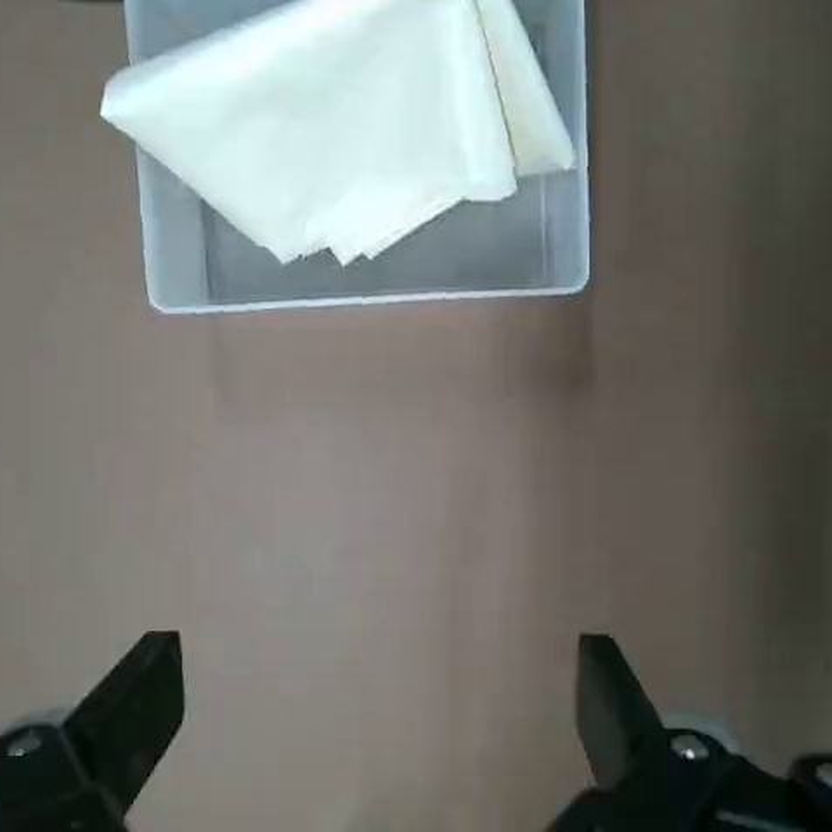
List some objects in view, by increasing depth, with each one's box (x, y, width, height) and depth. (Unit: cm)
- white cloth: [102, 0, 472, 263], 40.8 cm
- gray plastic bin: [125, 0, 464, 314], 57.6 cm

